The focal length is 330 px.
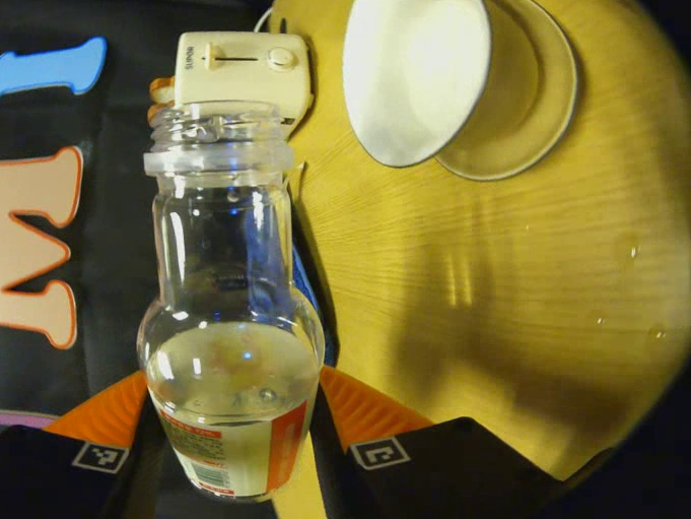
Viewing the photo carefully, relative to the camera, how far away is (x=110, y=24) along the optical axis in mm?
308

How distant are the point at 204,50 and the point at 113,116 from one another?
26.0cm

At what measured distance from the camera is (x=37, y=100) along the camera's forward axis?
283 mm

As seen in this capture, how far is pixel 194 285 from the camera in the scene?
7.8 centimetres

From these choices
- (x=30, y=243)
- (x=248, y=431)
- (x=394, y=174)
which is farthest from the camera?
(x=30, y=243)

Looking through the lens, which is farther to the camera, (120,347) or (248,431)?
(120,347)

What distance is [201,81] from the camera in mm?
240

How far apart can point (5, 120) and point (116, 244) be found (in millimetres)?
341

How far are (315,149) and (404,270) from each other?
0.652ft

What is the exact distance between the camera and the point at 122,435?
6.6 cm

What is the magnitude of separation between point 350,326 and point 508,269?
0.166 metres

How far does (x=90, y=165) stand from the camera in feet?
1.134

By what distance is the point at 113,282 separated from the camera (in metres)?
0.374

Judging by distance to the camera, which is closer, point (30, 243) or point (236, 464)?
point (236, 464)

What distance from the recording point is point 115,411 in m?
0.076

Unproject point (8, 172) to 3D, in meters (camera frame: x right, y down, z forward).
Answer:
(-0.499, -0.145, 0.274)

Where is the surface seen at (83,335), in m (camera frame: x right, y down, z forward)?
(-0.367, 0.143, 0.350)

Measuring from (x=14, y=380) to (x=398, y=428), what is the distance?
58.5cm

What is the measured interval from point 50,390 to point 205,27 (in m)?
0.759

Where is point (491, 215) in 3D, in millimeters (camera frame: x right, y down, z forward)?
(71, -20, 142)

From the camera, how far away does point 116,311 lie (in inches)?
14.83

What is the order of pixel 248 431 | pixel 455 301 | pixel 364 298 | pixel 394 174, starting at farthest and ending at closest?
pixel 364 298 → pixel 394 174 → pixel 455 301 → pixel 248 431

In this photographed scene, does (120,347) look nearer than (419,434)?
No
